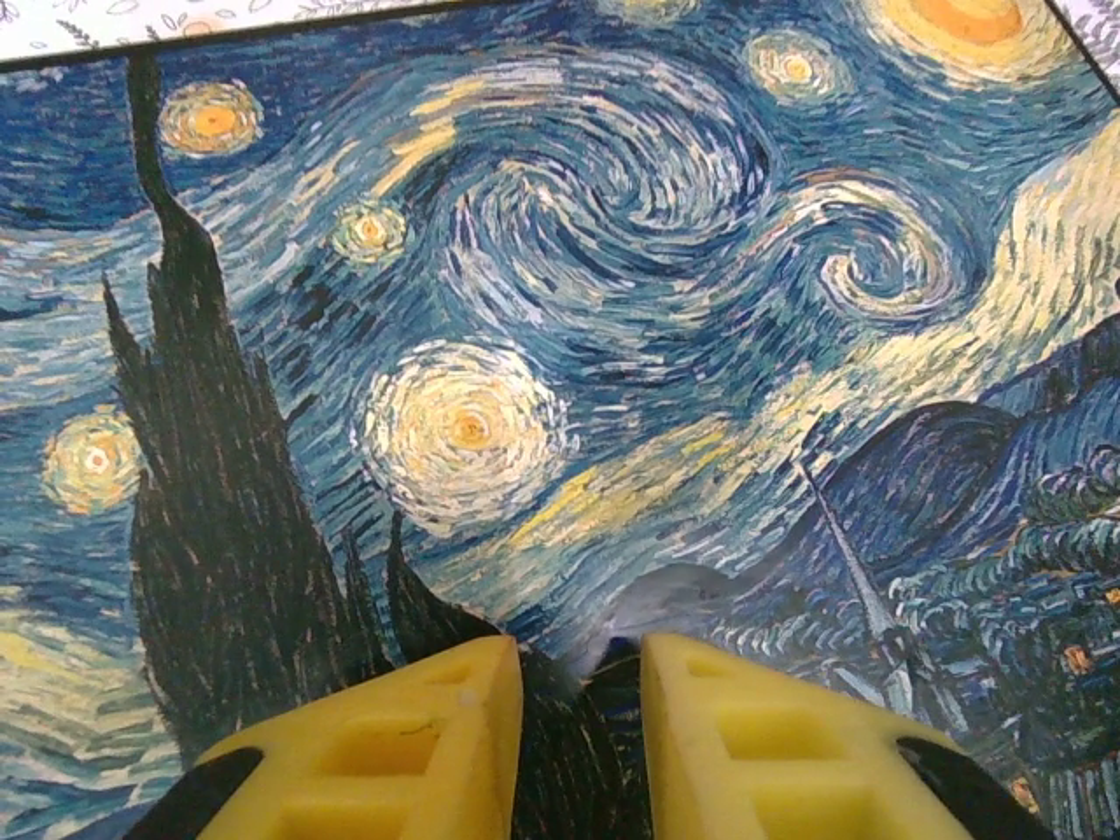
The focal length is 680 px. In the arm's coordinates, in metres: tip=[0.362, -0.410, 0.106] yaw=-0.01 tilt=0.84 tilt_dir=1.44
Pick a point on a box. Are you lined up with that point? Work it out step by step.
Box: at (525, 263)
Going straight down, the gripper lands at: (577, 671)
Gap right in the image ≈ -0.009 m
Gap up in the image ≈ 0.067 m
Image right, in the arm's axes = (cos(yaw), sin(yaw)) = (cos(-0.01), sin(-0.01)) = (1.000, -0.010)
Image up, in the arm's axes = (-sin(yaw), cos(yaw)) = (0.010, 1.000)
Move = gap right × image right + gap up × image up = -0.009 × (1.000, -0.010) + 0.067 × (0.010, 1.000) = (-0.008, 0.067) m
New position = tip + move = (0.362, -0.410) + (-0.008, 0.067) = (0.354, -0.343) m
Length of the move = √((-0.008)² + 0.067²) = 0.067 m
Lined up (within 0.02 m)? 0.067 ≥ 0.02, so no
